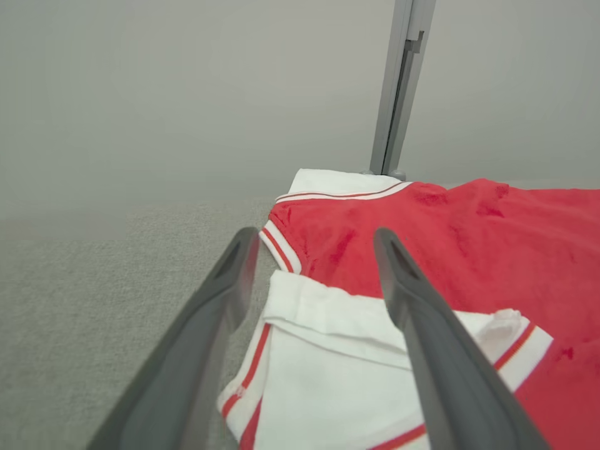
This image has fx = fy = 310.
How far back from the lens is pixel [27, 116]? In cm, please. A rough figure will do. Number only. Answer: 50
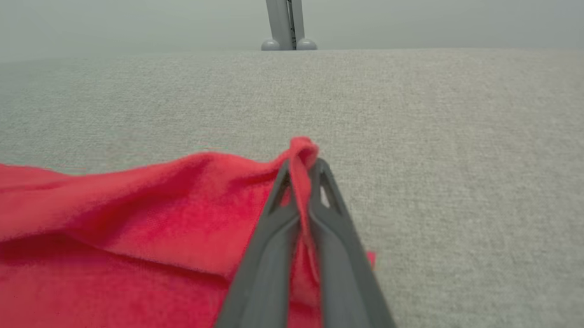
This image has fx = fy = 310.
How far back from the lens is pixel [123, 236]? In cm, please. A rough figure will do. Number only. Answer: 14
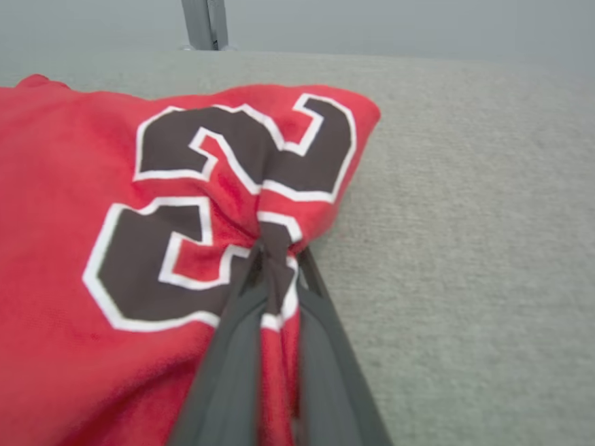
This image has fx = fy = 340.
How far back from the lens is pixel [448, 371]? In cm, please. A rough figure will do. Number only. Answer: 10
